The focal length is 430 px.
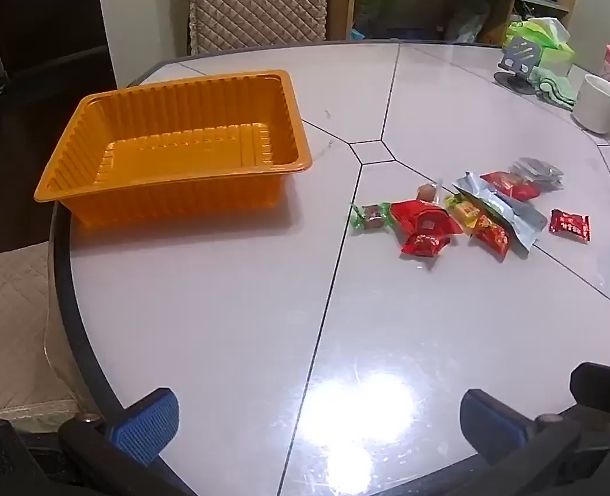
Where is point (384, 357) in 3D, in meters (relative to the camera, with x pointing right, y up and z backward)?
(0.065, -0.088, -0.339)

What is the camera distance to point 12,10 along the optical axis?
215.3 cm

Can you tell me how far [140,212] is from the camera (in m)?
0.425

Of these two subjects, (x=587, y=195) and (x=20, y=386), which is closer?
(x=587, y=195)

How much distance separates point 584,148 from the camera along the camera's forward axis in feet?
1.939

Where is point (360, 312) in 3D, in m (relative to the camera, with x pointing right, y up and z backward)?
(0.048, -0.055, -0.368)

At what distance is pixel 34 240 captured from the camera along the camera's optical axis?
1419 millimetres

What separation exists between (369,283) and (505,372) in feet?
0.482

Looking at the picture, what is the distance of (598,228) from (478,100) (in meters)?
0.306

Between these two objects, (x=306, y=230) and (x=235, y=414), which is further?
(x=306, y=230)

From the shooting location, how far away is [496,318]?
366 mm

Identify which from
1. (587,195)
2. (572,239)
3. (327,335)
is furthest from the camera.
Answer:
(587,195)

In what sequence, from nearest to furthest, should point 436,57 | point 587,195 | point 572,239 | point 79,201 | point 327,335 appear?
point 327,335, point 79,201, point 572,239, point 587,195, point 436,57

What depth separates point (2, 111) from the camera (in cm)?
215.5

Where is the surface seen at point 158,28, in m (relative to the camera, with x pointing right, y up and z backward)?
(-0.539, 0.817, -1.379)

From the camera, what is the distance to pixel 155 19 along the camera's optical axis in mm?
1347

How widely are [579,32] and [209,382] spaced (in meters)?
1.717

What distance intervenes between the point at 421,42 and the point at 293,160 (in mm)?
595

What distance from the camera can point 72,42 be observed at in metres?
2.472

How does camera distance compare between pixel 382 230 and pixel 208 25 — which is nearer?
pixel 382 230

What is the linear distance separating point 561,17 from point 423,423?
1703mm

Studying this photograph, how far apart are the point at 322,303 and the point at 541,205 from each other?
0.315 meters

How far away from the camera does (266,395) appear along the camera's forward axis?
0.315 metres
